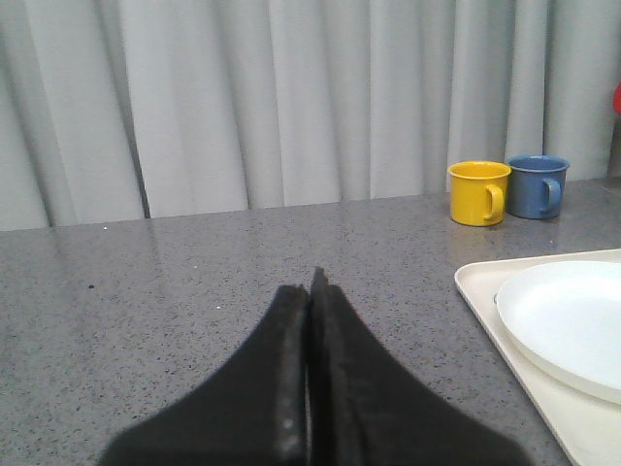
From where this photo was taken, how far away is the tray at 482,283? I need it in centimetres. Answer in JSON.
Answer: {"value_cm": 48.6}
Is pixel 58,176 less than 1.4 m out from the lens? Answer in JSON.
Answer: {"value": true}
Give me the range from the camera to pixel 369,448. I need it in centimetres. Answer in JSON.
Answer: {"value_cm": 5.9}
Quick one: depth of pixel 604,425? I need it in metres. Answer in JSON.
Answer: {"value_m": 0.309}
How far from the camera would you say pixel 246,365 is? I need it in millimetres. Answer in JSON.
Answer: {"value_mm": 80}
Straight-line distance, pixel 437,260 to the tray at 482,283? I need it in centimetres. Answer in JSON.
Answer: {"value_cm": 7.0}
